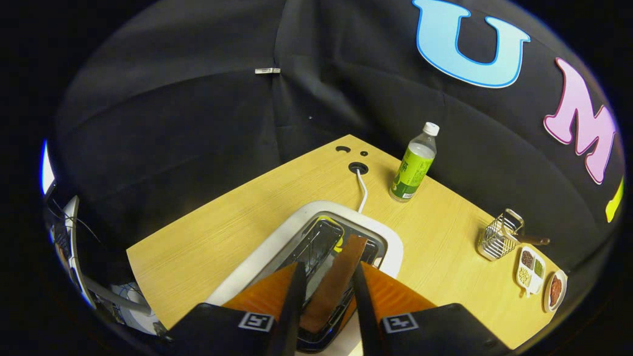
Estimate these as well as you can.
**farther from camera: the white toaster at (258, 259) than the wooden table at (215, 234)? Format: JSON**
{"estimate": false}

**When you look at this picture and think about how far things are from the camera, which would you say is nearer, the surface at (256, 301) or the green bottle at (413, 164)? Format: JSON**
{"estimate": "surface at (256, 301)"}

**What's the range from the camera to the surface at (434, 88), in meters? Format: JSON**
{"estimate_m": 0.432}

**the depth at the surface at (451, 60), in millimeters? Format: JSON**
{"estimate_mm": 344}

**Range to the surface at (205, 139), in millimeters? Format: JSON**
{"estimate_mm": 626}

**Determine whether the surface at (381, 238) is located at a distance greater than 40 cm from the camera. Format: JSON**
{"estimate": false}

